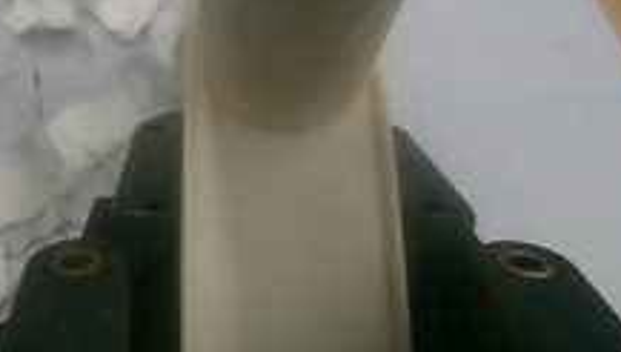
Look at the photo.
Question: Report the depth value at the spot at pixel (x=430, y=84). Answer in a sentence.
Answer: That's 9.7 inches.

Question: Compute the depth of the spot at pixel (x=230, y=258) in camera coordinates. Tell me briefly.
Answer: Roughly 3.1 inches.

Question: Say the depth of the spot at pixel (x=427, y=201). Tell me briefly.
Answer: Roughly 3.6 inches.

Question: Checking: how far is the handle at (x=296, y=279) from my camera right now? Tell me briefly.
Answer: Looks like 3.1 inches.

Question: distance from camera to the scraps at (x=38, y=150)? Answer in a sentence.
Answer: It's roughly 6.1 inches from the lens.

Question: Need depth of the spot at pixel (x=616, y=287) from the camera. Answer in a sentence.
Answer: I'd estimate 9.8 inches.

